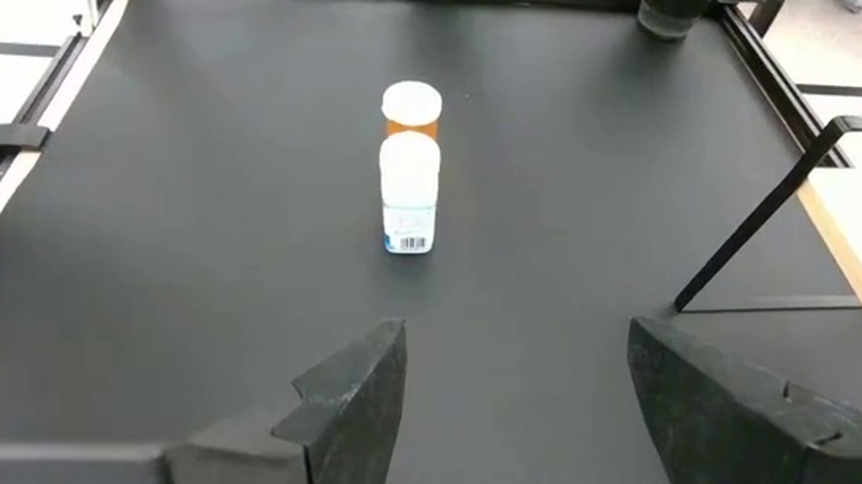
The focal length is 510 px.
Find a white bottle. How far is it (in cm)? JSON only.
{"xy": [410, 151], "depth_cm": 33.8}
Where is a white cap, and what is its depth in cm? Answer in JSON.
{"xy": [410, 103], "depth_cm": 39.8}
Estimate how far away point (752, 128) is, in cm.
53.3
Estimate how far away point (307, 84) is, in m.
0.498
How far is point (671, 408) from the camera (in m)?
0.086
